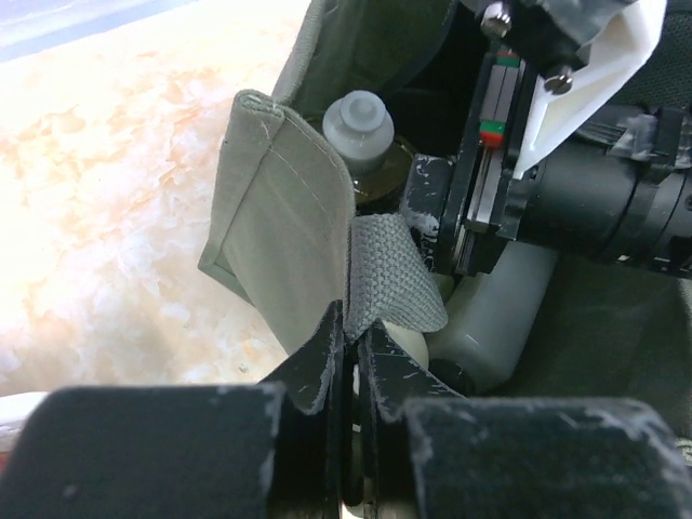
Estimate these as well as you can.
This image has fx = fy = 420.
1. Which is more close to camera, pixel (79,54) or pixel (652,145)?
pixel (652,145)
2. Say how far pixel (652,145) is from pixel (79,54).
48.4 centimeters
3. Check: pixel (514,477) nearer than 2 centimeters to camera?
no
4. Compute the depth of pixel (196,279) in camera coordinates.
37.8 centimeters
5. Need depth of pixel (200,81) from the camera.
43.3 centimeters
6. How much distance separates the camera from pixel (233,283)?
37.7 centimeters
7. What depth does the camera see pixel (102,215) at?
37.3 centimeters
